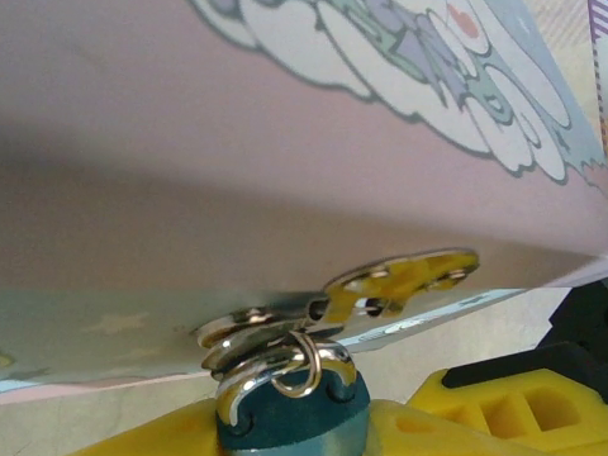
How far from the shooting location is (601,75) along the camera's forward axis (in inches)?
22.05

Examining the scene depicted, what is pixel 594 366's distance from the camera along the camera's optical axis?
0.125m

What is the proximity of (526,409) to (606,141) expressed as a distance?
559 millimetres

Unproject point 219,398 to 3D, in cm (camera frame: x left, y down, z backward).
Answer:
(1.3, 2.6, -7.5)

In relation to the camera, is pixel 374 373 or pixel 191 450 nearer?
pixel 191 450

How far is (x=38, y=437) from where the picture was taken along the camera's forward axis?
125 millimetres

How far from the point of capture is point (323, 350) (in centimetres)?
7.8

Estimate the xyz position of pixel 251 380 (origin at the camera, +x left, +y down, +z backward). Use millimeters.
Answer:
(8, 22, -73)

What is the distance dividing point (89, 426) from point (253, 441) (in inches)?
3.22

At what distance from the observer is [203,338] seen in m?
0.072

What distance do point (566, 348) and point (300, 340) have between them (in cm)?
8.7

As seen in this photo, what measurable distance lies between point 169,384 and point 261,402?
0.280ft

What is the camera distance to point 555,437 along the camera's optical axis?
0.111 m

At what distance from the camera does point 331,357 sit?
3.07 inches

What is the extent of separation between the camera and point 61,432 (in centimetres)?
12.9

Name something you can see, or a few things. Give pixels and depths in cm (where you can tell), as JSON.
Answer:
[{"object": "tin", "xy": [212, 123]}, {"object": "padlock", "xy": [294, 440], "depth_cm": 7.5}]

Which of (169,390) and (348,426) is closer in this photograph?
(348,426)

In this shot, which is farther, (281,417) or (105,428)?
(105,428)
